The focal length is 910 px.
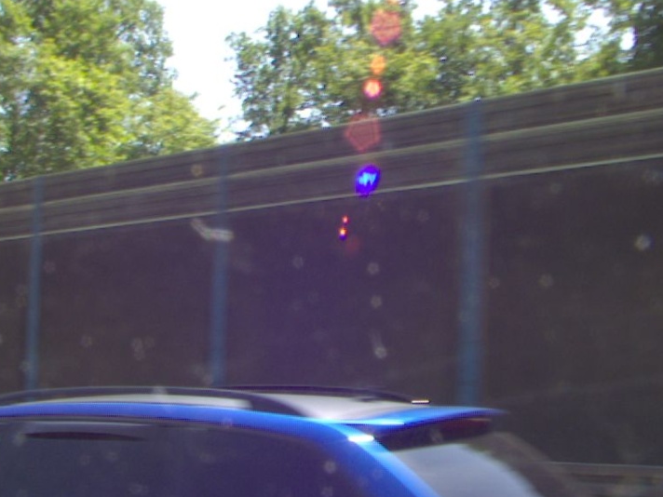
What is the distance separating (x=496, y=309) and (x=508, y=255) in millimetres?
657

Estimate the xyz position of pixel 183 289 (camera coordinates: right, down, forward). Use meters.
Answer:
(-2.28, 0.62, 14.02)

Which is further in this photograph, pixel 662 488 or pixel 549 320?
pixel 549 320

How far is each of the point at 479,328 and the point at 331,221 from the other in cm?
263

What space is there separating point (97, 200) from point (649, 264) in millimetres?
8912

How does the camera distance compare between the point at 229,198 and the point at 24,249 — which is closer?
the point at 229,198

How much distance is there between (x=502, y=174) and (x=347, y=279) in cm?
243

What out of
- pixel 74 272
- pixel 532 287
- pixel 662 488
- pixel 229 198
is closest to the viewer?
pixel 662 488

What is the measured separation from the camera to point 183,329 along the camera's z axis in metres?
13.9

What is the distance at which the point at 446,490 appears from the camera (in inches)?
98.2

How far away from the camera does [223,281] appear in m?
13.8

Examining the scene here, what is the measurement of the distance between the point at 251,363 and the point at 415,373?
2.62 meters

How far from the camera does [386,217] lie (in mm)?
12452

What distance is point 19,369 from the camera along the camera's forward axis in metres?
15.6

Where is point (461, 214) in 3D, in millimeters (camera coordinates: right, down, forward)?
(1657, -396, 11971)

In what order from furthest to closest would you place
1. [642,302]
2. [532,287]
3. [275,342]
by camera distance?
[275,342], [532,287], [642,302]

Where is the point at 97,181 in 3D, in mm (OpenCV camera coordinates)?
(-3913, -1041, 15357)

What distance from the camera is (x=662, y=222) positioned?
420 inches

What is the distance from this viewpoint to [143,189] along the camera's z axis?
1482 cm

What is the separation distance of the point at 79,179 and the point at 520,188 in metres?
7.71

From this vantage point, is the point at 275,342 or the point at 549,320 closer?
the point at 549,320

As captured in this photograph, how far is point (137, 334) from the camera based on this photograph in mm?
14377

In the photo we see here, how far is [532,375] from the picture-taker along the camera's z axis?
11.1 meters
